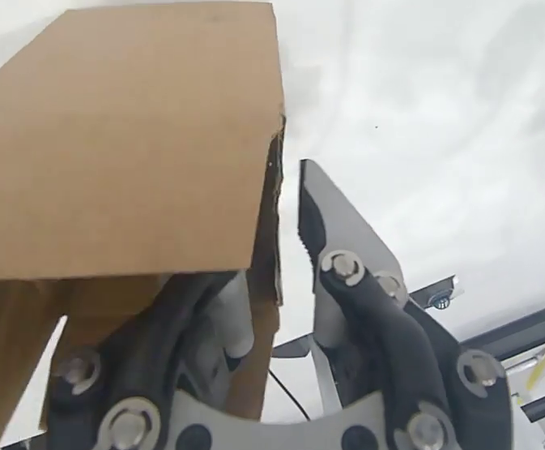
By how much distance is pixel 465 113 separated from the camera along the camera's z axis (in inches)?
9.08

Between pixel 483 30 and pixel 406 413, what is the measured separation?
0.671 feet

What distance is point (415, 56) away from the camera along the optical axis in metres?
0.191

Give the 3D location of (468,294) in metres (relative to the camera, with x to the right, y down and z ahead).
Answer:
(0.922, 0.328, 1.844)

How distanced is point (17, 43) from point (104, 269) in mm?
127

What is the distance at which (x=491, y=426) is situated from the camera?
67mm

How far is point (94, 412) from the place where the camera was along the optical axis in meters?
0.068

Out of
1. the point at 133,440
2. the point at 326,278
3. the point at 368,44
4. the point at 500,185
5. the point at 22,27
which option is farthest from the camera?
the point at 500,185

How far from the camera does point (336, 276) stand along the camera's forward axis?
3.42 inches

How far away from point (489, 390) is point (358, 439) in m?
0.027

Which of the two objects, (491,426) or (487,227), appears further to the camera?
(487,227)

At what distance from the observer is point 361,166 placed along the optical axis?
0.794ft

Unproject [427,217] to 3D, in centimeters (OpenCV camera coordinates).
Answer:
(12.3, -0.6, 30.5)

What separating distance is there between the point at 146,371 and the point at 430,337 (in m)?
0.055

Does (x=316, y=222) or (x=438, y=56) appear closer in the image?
(x=316, y=222)

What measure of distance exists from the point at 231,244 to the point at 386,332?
3.4 centimetres

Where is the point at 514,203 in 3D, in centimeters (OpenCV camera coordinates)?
(20.8, -1.7, 32.4)

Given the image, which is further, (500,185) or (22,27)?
(500,185)

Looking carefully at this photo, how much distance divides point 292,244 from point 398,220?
8.4cm

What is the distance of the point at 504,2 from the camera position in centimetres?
18.0

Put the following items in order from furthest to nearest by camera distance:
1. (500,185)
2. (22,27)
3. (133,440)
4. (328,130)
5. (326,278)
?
(500,185) → (328,130) → (22,27) → (326,278) → (133,440)

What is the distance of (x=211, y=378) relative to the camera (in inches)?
3.44

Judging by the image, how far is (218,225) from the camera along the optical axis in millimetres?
76
